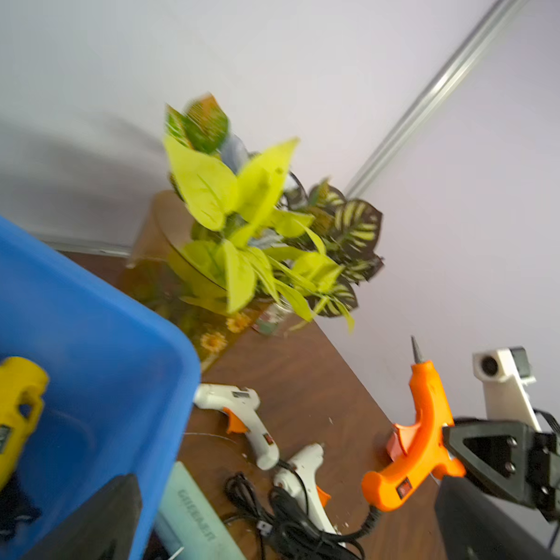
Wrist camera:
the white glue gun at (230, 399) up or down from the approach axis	down
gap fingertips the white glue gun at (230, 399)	31.1cm
